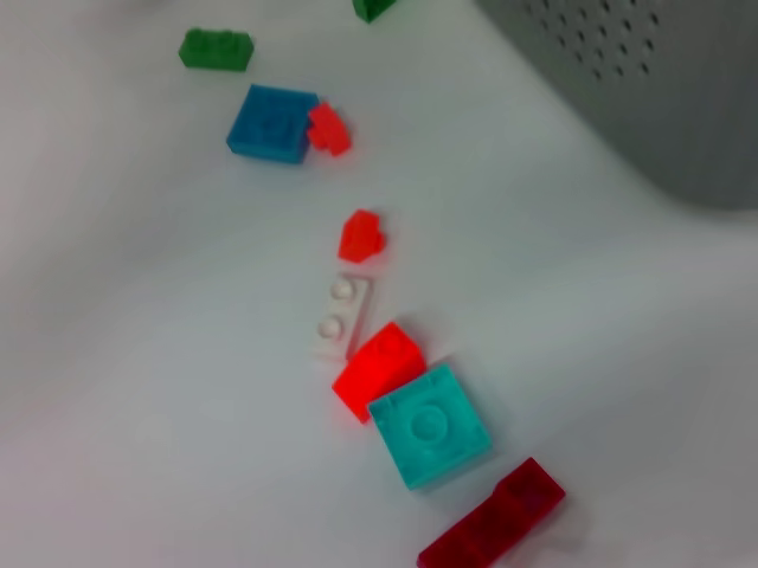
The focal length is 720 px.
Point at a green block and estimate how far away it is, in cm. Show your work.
Position in the image: (214, 49)
Endpoints: (180, 46), (252, 52)
Span in the image = sqrt((252 - 180)^2 + (52 - 46)^2) = 72 px
Real span ≈ 3.4 cm
Depth = focal length * real span / span in the image = 720 * 3.4 / 72 = 34.0 cm
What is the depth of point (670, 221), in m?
0.268
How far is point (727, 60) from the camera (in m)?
0.194
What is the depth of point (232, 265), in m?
0.293
